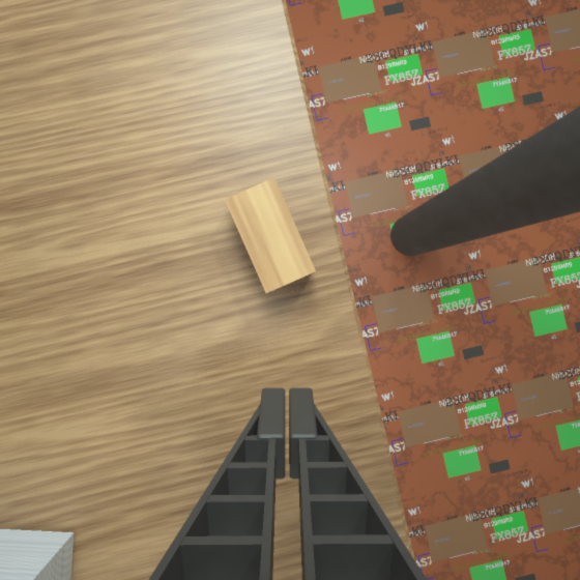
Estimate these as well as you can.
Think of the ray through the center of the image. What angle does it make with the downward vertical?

roughly 1 deg

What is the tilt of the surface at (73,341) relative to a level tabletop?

roughly 0 deg

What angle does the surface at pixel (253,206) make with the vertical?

roughly 90 deg

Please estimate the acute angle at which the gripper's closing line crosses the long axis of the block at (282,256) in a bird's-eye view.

roughly 66 deg

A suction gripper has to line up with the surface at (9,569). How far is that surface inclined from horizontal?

roughly 90 deg

